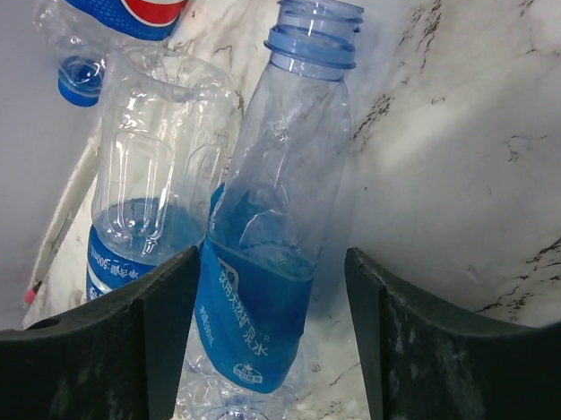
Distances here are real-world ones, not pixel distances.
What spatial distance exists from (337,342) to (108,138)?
0.139 metres

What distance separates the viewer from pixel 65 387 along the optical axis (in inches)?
2.42

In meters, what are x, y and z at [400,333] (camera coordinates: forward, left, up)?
(0.078, -0.027, -0.028)

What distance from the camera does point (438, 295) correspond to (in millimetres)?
129

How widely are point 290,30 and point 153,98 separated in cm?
6.6

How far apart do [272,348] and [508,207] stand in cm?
9.4

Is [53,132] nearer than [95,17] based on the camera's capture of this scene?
No

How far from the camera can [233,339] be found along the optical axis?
14.4 centimetres

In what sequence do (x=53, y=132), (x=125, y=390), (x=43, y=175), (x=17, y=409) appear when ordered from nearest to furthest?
(x=17, y=409)
(x=125, y=390)
(x=53, y=132)
(x=43, y=175)

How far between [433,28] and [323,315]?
12.8cm

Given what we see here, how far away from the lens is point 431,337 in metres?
0.061

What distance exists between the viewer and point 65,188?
411 mm

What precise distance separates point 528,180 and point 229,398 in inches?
6.20

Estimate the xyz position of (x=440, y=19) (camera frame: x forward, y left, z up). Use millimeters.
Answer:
(115, -53, 63)

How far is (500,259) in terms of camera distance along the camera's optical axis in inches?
4.47

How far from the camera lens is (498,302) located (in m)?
0.116

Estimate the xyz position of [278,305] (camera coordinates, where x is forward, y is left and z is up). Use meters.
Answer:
(0.122, 0.001, -0.033)

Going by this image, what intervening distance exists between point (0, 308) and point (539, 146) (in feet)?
2.999

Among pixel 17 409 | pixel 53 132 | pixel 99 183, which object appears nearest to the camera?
pixel 17 409

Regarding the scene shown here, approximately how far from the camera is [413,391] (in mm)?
71

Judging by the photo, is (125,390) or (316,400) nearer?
(125,390)

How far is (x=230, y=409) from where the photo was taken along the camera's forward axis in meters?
0.173

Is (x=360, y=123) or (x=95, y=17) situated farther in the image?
(x=95, y=17)
